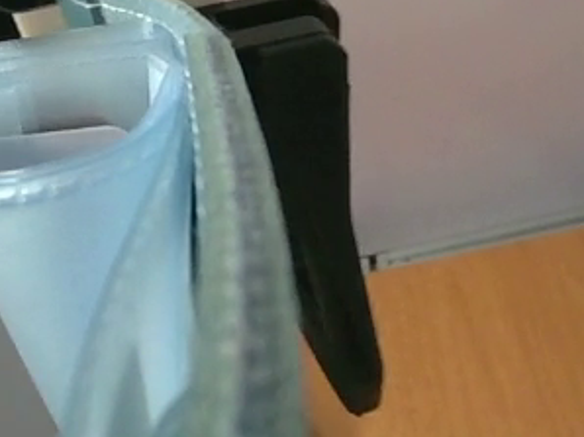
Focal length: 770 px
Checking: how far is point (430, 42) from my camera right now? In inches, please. 25.8
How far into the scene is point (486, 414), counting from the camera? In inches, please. 21.5
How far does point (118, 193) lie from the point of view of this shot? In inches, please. 3.0
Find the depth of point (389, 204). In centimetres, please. 75.1
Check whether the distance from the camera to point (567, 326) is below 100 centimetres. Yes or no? Yes.
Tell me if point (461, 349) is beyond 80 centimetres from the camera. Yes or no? No.
